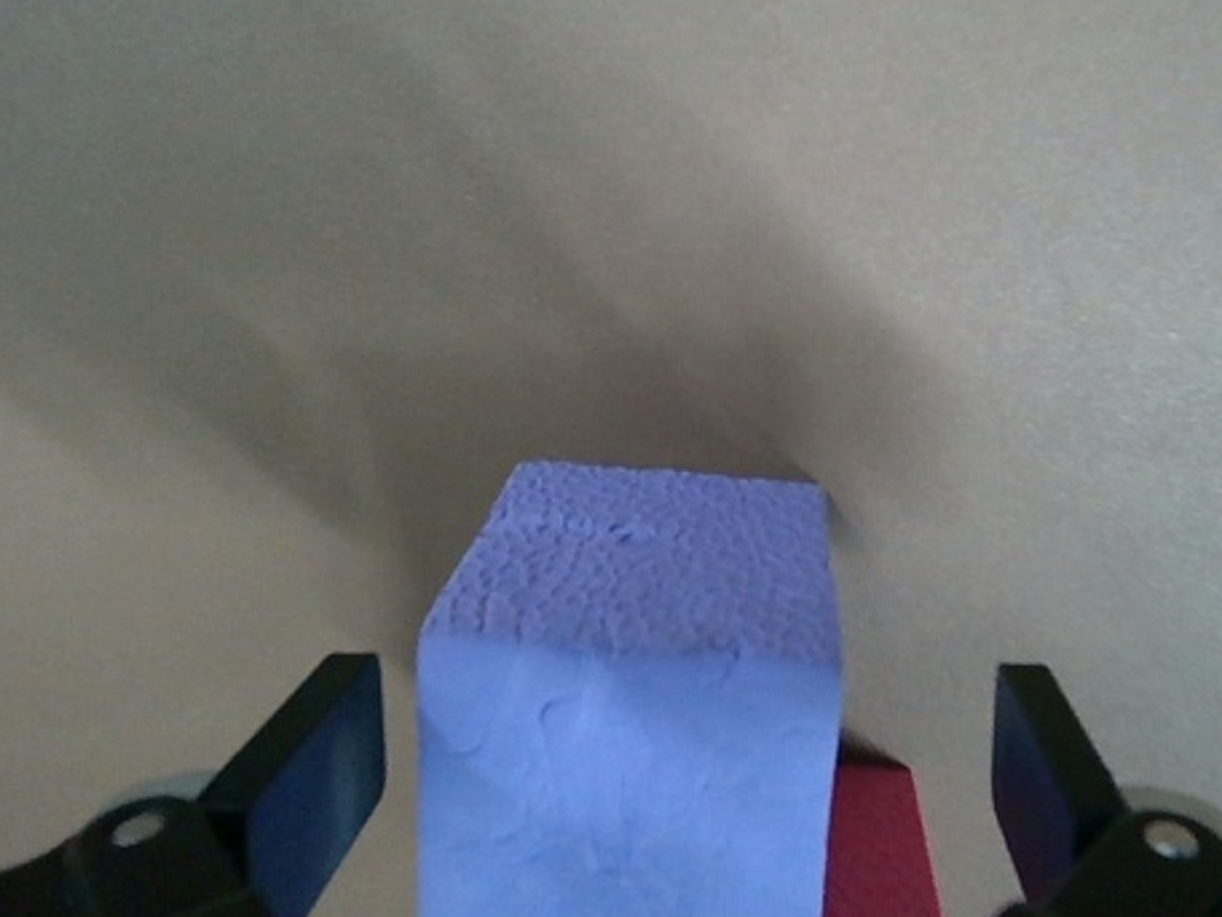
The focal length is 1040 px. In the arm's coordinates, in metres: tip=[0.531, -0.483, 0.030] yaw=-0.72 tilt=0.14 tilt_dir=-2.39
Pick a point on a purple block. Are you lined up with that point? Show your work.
Purple block: at (644, 717)
Where the gripper would land: (691, 715)
Gap right in the picture ≈ -0.004 m
Gap up in the picture ≈ 0.015 m
Picture right, in the arm's axes = (cos(yaw), sin(yaw)) = (cos(-0.72), sin(-0.72)) = (0.752, -0.659)
Picture up, in the arm's axes = (-sin(yaw), cos(yaw)) = (0.659, 0.752)
Move = gap right × picture right + gap up × picture up = -0.004 × (0.752, -0.659) + 0.015 × (0.659, 0.752) = (0.007, 0.014) m
New position = tip + move = (0.531, -0.483) + (0.007, 0.014) = (0.538, -0.469) m
Length of the move = √(0.007² + 0.014²) = 0.016 m
Lined up (within 0.02 m)? 0.016 < 0.02, so yes
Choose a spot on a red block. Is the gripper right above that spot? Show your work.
Red block: at (885, 864)
Where the gripper would land: (691, 715)
Gap right in the picture ≈ 0.033 m
Gap up in the picture ≈ -0.036 m
Picture right, in the arm's axes = (cos(yaw), sin(yaw)) = (cos(-0.72), sin(-0.72)) = (0.752, -0.659)
Picture up, in the arm's axes = (-sin(yaw), cos(yaw)) = (0.659, 0.752)
Move = gap right × picture right + gap up × picture up = 0.033 × (0.752, -0.659) + (-0.036) × (0.659, 0.752) = (0.001, -0.049) m
New position = tip + move = (0.531, -0.483) + (0.001, -0.049) = (0.532, -0.532) m
Length of the move = √(0.001² + (-0.049)²) = 0.049 m
Lined up (within 0.02 m)? 0.049 ≥ 0.02, so no
